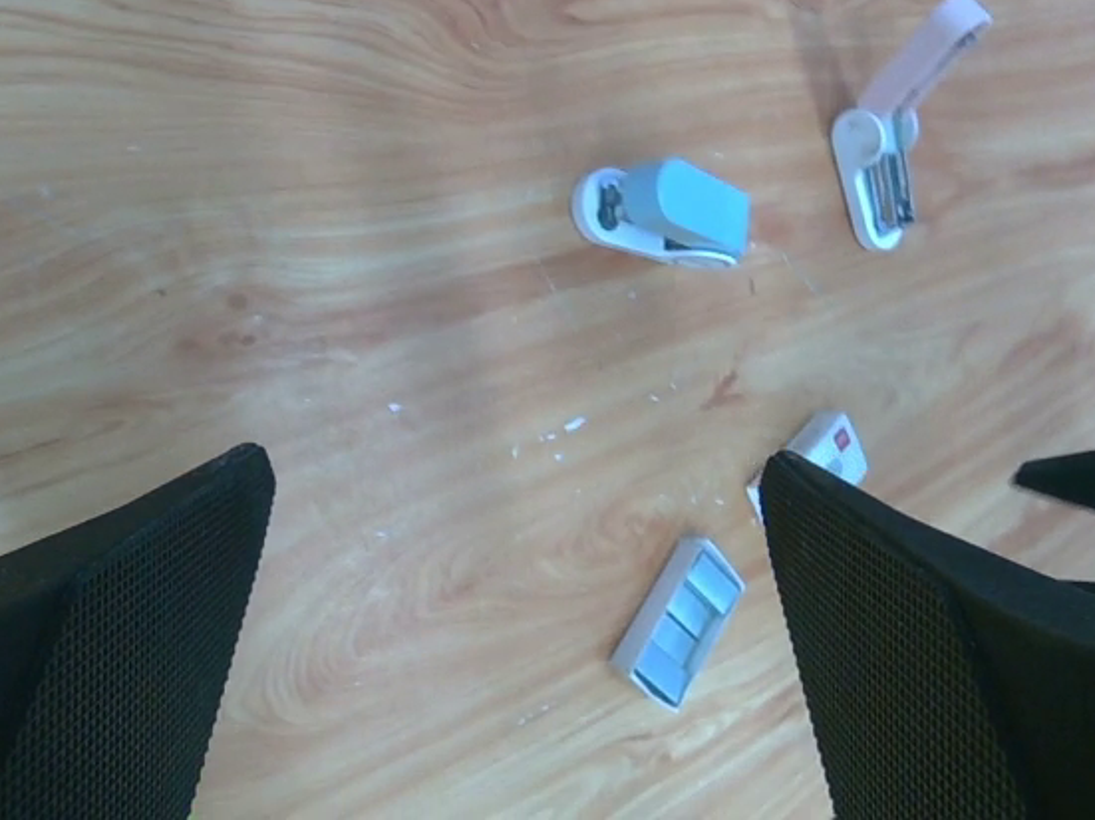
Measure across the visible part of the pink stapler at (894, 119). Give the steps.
Physical span ~ 9.6 cm
Opposite edges: (853, 225), (938, 7)
Apparent span = sqrt((938 - 853)**2 + (225 - 7)**2) = 234 px
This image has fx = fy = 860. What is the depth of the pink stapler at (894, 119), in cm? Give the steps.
Depth = focal length * physical span / apparent span = 860 * 9.6 / 234 = 35.3 cm
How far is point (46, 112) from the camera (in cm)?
22.3
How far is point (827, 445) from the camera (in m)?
0.37
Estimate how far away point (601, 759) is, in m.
0.32
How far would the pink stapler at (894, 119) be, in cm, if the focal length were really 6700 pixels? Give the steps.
Depth = focal length * physical span / apparent span = 6700 * 9.6 / 234 = 274.9 cm
